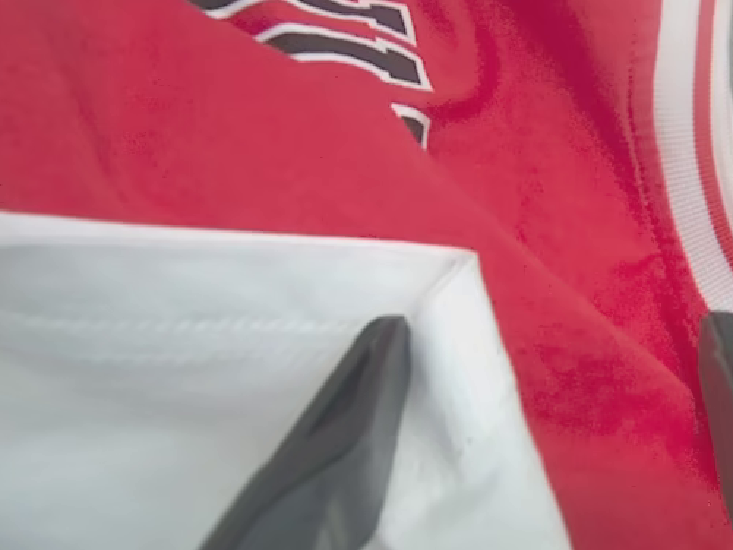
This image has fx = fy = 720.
The nearer to the camera, of point 692,31 and point 403,258, is point 403,258.
When point 688,269 and point 386,319 are compared by camera distance, the farther is point 688,269.
Point 296,62 is at a depth of 13 centimeters.
The range from the camera to point 283,142 is 12 centimeters.
